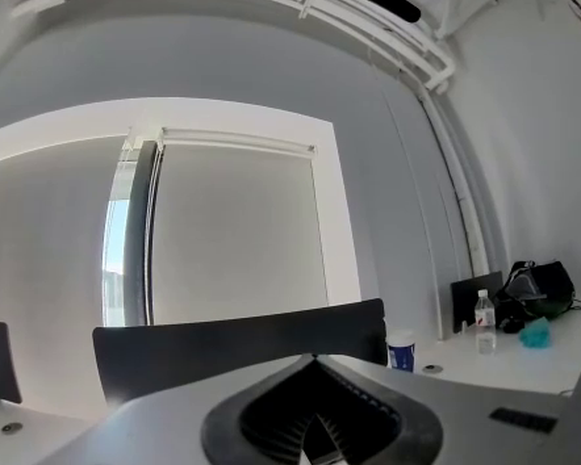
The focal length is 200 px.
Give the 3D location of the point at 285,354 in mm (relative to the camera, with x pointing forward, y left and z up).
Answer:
(436, 18, -301)

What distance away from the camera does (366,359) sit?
485 millimetres

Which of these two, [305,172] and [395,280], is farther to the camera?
[305,172]

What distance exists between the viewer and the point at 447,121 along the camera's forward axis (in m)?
1.466

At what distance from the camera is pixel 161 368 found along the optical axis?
353 millimetres

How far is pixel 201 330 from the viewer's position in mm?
403

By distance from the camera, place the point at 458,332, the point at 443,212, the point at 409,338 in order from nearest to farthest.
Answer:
1. the point at 409,338
2. the point at 458,332
3. the point at 443,212

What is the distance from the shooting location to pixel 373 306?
0.543m

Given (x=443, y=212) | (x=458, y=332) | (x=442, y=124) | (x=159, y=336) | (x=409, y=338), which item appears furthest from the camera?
(x=442, y=124)

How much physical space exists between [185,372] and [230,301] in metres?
0.337

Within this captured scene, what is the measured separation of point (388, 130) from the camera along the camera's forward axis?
1.087m

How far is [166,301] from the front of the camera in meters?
0.629

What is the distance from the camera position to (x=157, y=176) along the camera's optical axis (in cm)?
75.6

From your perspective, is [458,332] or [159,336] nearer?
[159,336]

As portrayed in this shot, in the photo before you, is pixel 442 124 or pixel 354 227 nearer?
pixel 354 227

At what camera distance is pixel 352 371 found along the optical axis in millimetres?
76

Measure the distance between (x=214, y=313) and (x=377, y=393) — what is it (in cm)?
72.2

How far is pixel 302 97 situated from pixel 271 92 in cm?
15.6

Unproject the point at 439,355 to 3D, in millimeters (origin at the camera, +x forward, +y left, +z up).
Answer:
(542, -572, -463)

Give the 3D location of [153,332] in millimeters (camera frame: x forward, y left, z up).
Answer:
(372, 318, -213)

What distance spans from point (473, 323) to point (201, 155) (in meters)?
1.544

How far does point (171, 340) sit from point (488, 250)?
1848 millimetres

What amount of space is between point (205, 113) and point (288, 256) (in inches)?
27.38
